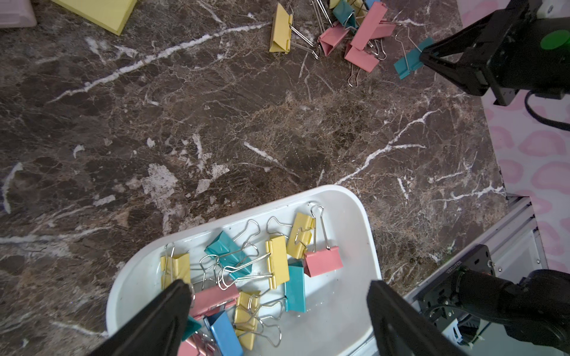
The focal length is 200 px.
Input: If the goal is clearance from the teal clip near column 295, row 304, is the correct sideways move for the gripper right or left?
Output: Left
Input: Would the pink clip near column 331, row 37 be close enough for the gripper fingertips to reach if they can move at most 130 mm in a straight line?
Output: No
Input: Measured from the pink clip near column 331, row 37, is the yellow clip near column 278, row 266 up or down in the camera frame?
Output: Down
Input: In screen terms, is the teal clip near column 295, row 304 up or down from the pink clip near column 331, row 37?
Output: Down
Input: Would the fingertips undershoot the level of the teal clip near column 295, row 304 were the gripper moved 200 mm forward along its axis?
Output: No
